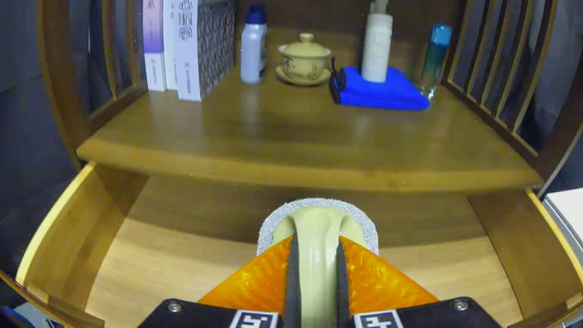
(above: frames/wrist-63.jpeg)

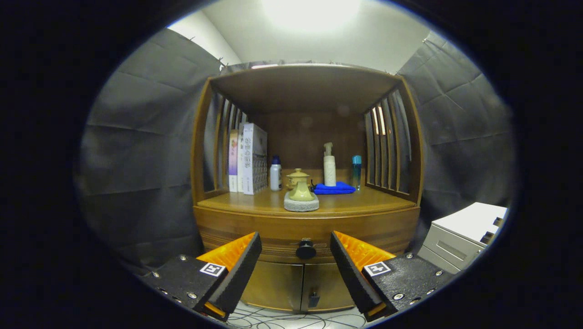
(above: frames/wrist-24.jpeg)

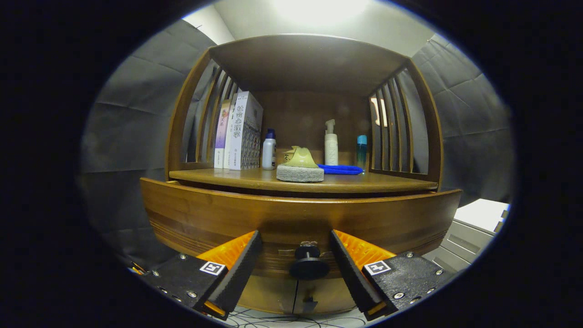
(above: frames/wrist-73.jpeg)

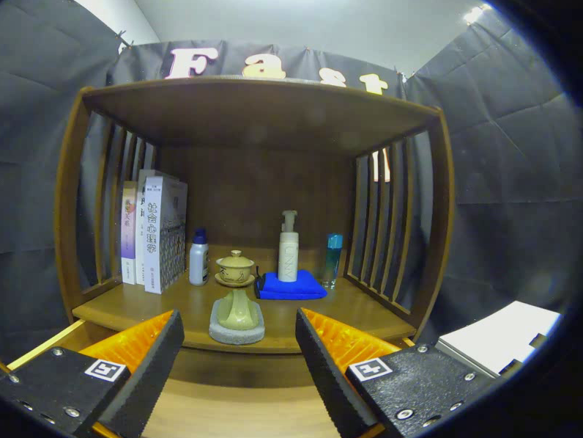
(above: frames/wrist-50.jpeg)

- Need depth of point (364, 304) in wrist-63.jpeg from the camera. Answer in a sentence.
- The estimated depth of point (364, 304) in wrist-63.jpeg from the camera is 8.8 cm.
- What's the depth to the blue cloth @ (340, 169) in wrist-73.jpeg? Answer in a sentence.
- Judging by eye, the blue cloth @ (340, 169) in wrist-73.jpeg is 38.3 cm from the camera.
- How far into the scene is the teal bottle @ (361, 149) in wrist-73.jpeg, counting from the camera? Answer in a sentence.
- The camera is separated from the teal bottle @ (361, 149) in wrist-73.jpeg by 44.9 cm.
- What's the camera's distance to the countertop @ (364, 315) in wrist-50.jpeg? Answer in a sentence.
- The distance from the camera to the countertop @ (364, 315) in wrist-50.jpeg comes out to 38.6 cm.
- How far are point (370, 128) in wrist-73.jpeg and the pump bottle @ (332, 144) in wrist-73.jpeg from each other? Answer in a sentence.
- Between point (370, 128) in wrist-73.jpeg and the pump bottle @ (332, 144) in wrist-73.jpeg, the distance is 21.9 cm.
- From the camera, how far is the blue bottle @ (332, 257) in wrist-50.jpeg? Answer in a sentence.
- The distance between the lens and the blue bottle @ (332, 257) in wrist-50.jpeg is 53.6 cm.
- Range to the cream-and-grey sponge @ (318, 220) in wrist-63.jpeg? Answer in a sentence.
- The depth of the cream-and-grey sponge @ (318, 220) in wrist-63.jpeg is 15.7 cm.
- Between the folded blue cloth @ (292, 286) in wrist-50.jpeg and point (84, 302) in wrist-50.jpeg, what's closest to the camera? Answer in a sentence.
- Comparing the folded blue cloth @ (292, 286) in wrist-50.jpeg and point (84, 302) in wrist-50.jpeg, the smaller distance from the camera belongs to point (84, 302) in wrist-50.jpeg.
